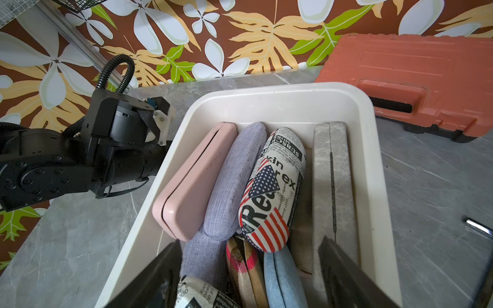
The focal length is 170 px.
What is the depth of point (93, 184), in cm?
23.6
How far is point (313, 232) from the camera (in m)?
0.159
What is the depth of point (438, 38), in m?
0.330
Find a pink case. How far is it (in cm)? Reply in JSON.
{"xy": [180, 203], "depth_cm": 17.9}
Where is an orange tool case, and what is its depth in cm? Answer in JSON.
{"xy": [425, 78], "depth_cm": 29.9}
